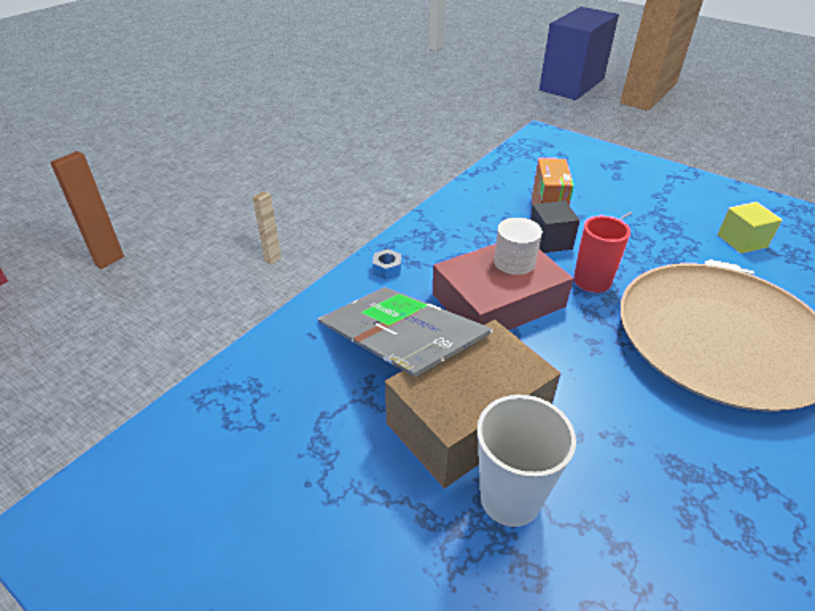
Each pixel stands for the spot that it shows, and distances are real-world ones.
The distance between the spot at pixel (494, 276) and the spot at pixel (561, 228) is 13.5 cm.
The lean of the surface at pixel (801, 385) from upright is 68°.
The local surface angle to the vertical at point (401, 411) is 1°.
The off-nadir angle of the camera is 48°.
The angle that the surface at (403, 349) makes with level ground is 21°.
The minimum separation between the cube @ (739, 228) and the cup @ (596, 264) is 17.8 cm.
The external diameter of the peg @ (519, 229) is 4.5 cm.
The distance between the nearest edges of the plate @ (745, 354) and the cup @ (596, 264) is 2.0 cm.
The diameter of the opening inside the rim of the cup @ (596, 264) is 4.2 cm.
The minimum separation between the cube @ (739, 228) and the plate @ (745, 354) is 7.1 cm.
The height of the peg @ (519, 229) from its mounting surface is 4.2 cm.
